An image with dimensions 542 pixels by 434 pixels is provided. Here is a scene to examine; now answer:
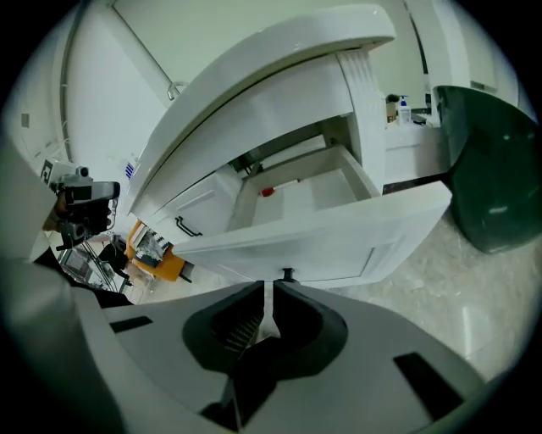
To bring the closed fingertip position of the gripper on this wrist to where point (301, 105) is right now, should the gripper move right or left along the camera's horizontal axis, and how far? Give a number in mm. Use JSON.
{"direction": "right", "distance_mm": 57}

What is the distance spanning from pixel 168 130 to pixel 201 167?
107 mm

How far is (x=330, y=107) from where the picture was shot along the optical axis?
0.145m

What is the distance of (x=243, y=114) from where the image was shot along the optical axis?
0.172 metres

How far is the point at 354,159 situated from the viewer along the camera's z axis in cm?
20.3

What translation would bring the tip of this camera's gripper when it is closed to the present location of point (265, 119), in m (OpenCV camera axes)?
(0.002, -0.213, 0.068)

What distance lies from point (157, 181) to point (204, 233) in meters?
0.280

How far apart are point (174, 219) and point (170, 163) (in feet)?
0.957

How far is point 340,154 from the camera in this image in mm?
233

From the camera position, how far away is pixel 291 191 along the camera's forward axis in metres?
0.314

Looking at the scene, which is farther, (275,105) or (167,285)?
(167,285)

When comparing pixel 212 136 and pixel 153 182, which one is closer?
pixel 212 136

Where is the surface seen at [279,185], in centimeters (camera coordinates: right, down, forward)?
(3.0, -9.2, 33.8)

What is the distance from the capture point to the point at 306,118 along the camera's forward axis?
0.543 ft

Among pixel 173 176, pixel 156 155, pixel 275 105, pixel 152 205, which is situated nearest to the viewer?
pixel 275 105

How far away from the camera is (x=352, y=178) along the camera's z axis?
0.692 ft

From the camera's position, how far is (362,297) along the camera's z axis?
17.64 inches

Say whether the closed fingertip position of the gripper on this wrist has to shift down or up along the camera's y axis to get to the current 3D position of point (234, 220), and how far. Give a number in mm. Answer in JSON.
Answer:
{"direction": "up", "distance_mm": 49}

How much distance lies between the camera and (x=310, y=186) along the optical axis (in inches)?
11.50

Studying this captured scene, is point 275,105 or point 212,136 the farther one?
point 212,136

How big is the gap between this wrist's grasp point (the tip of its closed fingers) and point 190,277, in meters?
1.351

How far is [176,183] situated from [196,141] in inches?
6.34

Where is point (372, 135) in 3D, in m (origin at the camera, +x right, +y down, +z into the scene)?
(0.173, -0.140, 0.156)

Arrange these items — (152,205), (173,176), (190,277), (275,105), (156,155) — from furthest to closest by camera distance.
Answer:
(190,277) → (152,205) → (173,176) → (156,155) → (275,105)

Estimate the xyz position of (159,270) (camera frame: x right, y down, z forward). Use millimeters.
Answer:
(-858, 407, 785)

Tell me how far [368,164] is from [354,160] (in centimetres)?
3.1

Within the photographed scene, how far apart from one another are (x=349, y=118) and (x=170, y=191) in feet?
1.599
